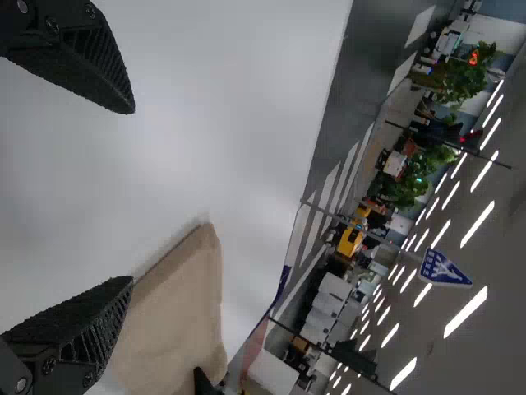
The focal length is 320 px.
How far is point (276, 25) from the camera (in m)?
0.362
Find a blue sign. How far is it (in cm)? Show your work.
Location: (439, 271)
Opposite edges: (422, 263), (469, 279)
Span in the image = sqrt((469 - 422)^2 + (279 - 263)^2) = 50 px
True span ≈ 49.7 cm
Distance from the camera = focal length * true span / span in the image = 320 * 49.7 / 50 = 318.1 cm
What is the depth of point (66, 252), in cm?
25.2
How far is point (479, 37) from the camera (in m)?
8.010
